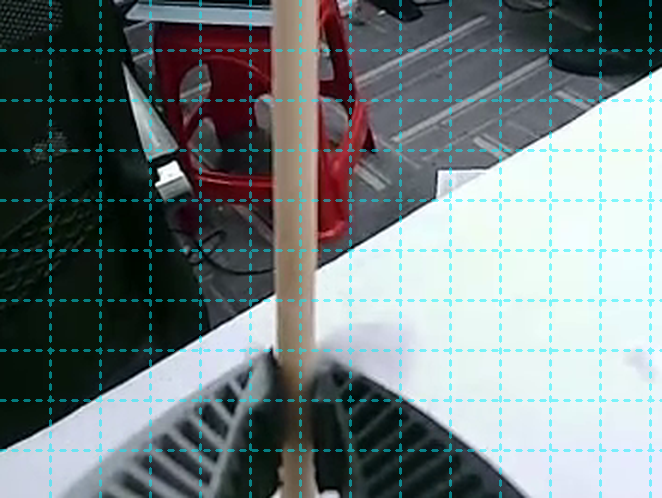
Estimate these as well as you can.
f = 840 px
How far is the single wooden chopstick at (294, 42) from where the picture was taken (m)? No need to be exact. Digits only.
0.13
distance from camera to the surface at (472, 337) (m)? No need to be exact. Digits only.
0.43
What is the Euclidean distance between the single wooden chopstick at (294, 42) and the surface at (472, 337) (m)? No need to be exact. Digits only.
0.32
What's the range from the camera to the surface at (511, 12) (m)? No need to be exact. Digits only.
2.04
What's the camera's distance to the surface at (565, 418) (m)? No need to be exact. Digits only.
0.39
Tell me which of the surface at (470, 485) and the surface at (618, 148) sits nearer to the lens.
surface at (470, 485)
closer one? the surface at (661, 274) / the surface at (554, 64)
surface at (661, 274)
